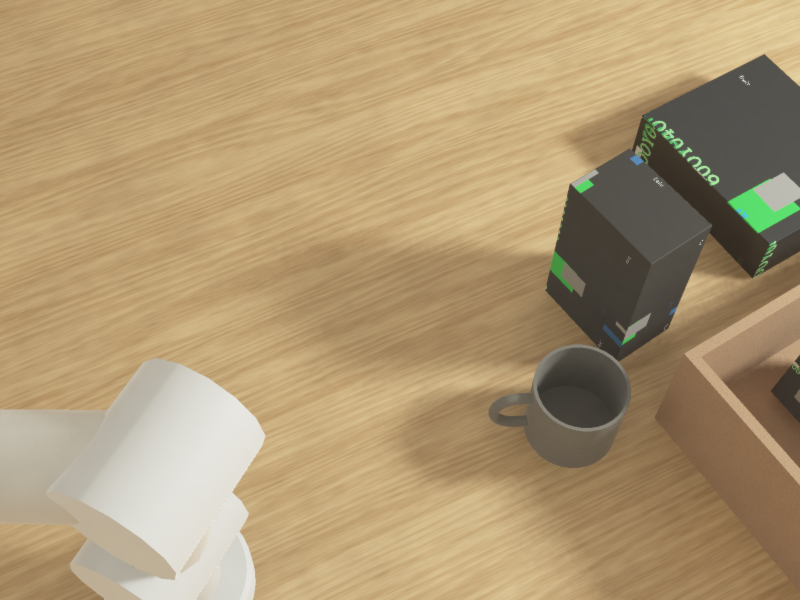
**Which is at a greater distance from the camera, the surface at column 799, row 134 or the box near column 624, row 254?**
My answer is the surface at column 799, row 134.

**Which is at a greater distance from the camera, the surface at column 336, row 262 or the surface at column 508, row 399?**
My answer is the surface at column 336, row 262.

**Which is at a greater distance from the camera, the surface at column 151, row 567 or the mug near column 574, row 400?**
My answer is the mug near column 574, row 400.

